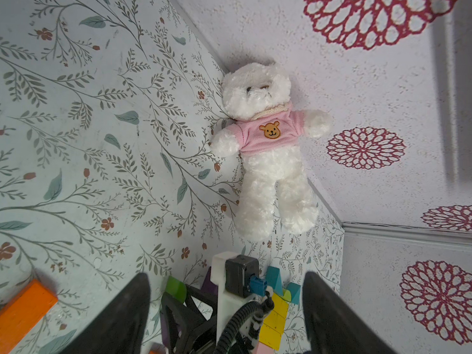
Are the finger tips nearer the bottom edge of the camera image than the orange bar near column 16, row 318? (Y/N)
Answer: N
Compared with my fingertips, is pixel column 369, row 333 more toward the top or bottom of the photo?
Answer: bottom
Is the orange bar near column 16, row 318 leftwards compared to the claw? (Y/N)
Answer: Y
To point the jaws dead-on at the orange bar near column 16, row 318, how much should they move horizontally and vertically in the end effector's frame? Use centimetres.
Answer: 19 centimetres left and 12 centimetres down
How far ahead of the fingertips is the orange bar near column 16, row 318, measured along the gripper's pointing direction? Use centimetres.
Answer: around 5 centimetres
